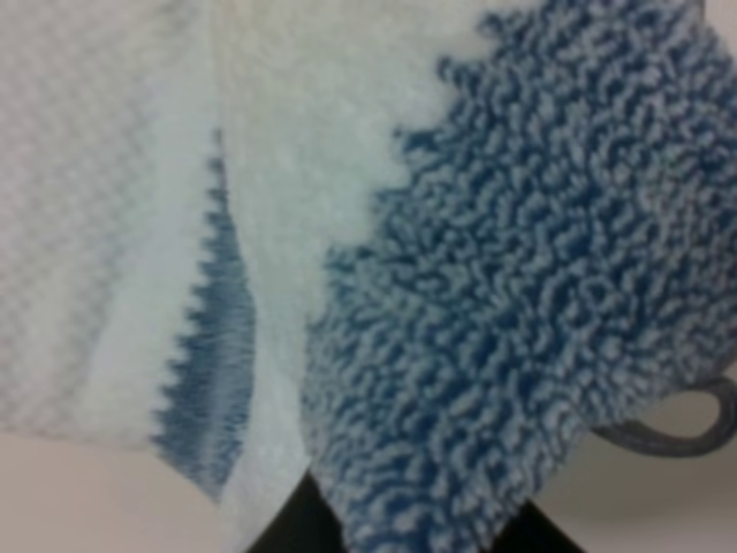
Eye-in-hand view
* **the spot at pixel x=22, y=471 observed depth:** 0.267 m
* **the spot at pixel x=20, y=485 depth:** 0.269 m
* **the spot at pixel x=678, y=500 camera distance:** 0.267 m
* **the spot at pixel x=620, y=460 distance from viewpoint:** 0.266 m
